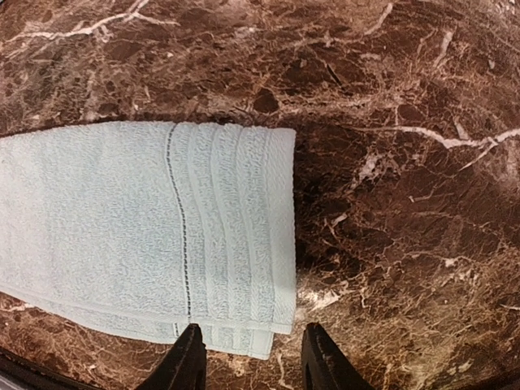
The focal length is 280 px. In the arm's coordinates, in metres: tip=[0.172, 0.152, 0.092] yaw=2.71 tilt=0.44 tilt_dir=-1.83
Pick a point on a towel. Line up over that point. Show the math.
Towel: pixel (145, 229)
Spot straight below the gripper: (262, 281)
Offset right in the image ~ -0.080 m
Offset up in the image ~ 0.028 m
Image right, in the arm's axes = (cos(yaw), sin(yaw)) = (cos(2.71), sin(2.71)) = (-0.908, 0.418)
Image up, in the arm's axes = (-sin(yaw), cos(yaw)) = (-0.418, -0.908)
Move = offset right * image right + offset up * image up = -0.080 * (-0.908, 0.418) + 0.028 * (-0.418, -0.908) = (0.061, -0.059) m
Goal = tip + move = (0.172, 0.152) + (0.061, -0.059) = (0.233, 0.093) m
Length of the move = sqrt(0.061**2 + (-0.059)**2) = 0.085 m
Lined up to begin with (within 0.02 m)? 0.085 >= 0.02, so no
